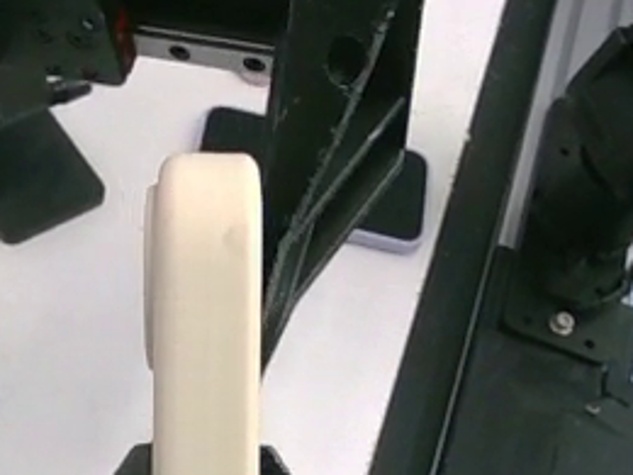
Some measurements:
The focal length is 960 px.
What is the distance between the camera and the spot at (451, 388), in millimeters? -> approximately 565 millimeters
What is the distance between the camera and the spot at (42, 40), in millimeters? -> approximately 242 millimeters
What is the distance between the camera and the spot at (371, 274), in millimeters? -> approximately 593 millimeters
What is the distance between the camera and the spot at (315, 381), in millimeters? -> approximately 543 millimeters
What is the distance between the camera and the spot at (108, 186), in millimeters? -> approximately 578 millimeters
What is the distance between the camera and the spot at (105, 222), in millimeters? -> approximately 564 millimeters
